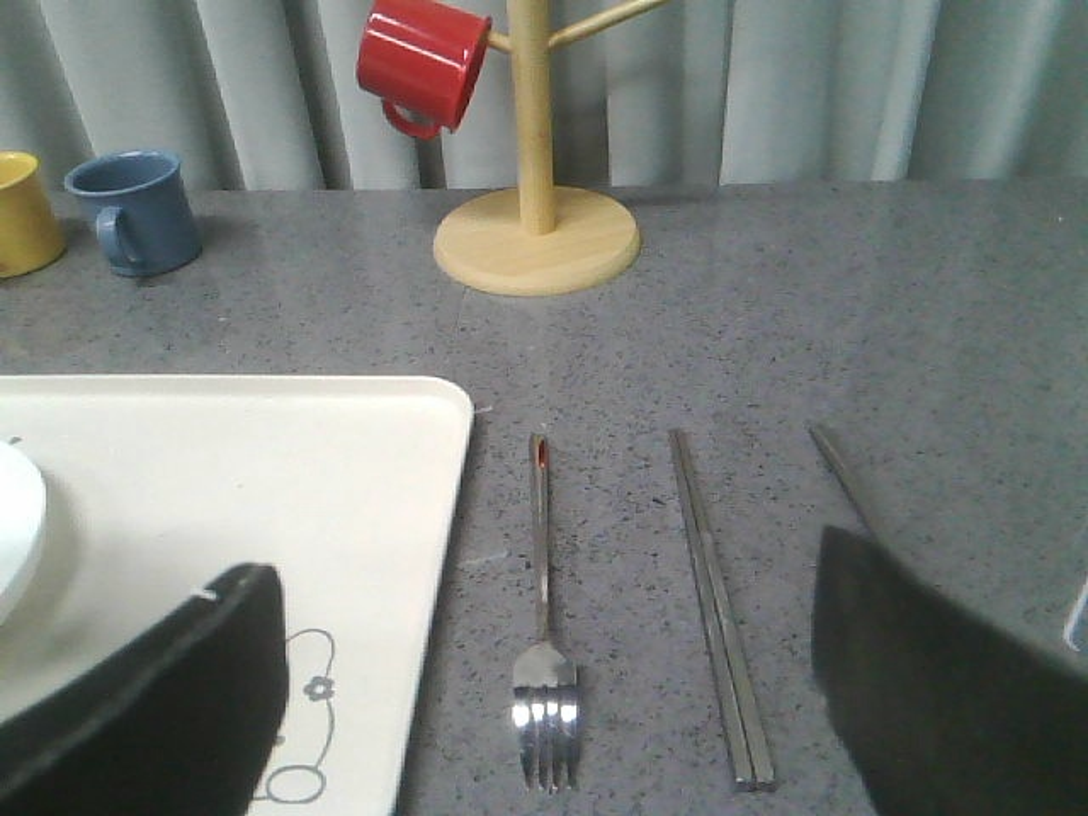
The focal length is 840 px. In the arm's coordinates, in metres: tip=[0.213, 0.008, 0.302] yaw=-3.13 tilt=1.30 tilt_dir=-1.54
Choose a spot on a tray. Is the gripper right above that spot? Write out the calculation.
Tray: at (182, 476)
Where the gripper would land: below the picture
Offset right in the picture ≈ -0.202 m
Offset up in the picture ≈ 0.241 m
Picture right, in the arm's axes = (cos(yaw), sin(yaw)) = (cos(-3.13), sin(-3.13)) = (-1.000, -0.012)
Picture up, in the arm's axes = (-sin(yaw), cos(yaw)) = (0.012, -1.000)
Move = offset right × picture right + offset up × picture up = -0.202 × (-1.000, -0.012) + 0.241 × (0.012, -1.000) = (0.205, -0.239) m
Goal = tip + move = (0.213, 0.008) + (0.205, -0.239) = (0.418, -0.231) m
Distance to move = √(0.205² + (-0.239)²) = 0.315 m
Lined up (within 0.02 m)? 0.315 ≥ 0.02, so no
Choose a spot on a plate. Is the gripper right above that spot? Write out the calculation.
Plate: at (28, 522)
Where the gripper would land: below the picture
Offset right in the picture ≈ -0.258 m
Offset up in the picture ≈ 0.203 m
Picture right, in the arm's axes = (cos(yaw), sin(yaw)) = (cos(-3.13), sin(-3.13)) = (-1.000, -0.012)
Picture up, in the arm's axes = (-sin(yaw), cos(yaw)) = (0.012, -1.000)
Move = offset right × picture right + offset up × picture up = -0.258 × (-1.000, -0.012) + 0.203 × (0.012, -1.000) = (0.260, -0.200) m
Goal = tip + move = (0.213, 0.008) + (0.260, -0.200) = (0.473, -0.192) m
Distance to move = √(0.260² + (-0.200)²) = 0.328 m
Lined up (within 0.02 m)? 0.328 ≥ 0.02, so no
